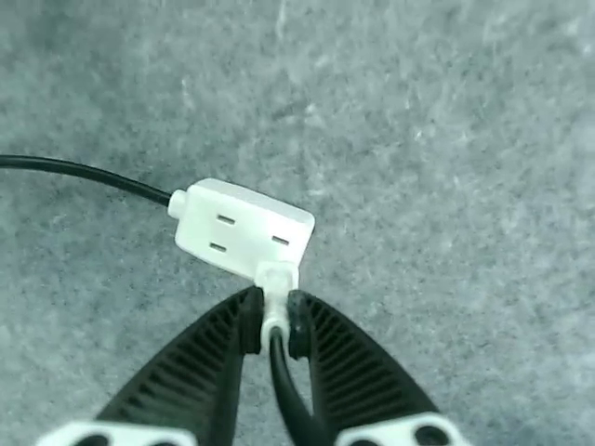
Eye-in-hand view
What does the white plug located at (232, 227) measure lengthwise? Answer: Approximately 5.7 cm.
